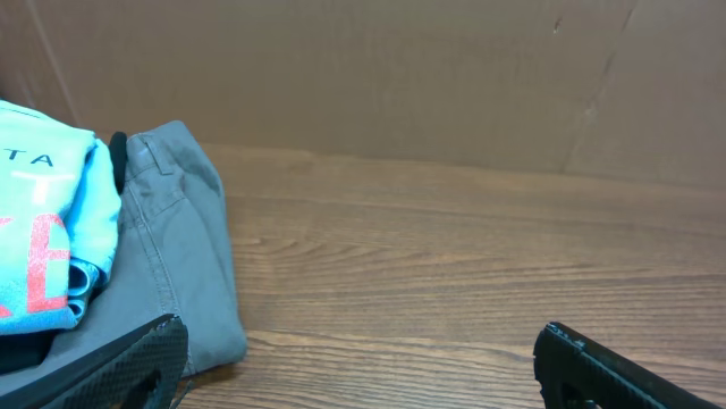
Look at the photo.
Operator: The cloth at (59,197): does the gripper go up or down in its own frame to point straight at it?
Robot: down
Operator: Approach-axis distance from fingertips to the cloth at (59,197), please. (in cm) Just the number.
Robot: 13.0
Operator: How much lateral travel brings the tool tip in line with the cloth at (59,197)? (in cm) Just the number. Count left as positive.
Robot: 18.5
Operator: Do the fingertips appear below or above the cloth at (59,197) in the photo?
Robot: below
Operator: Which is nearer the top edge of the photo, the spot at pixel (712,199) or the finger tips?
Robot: the spot at pixel (712,199)
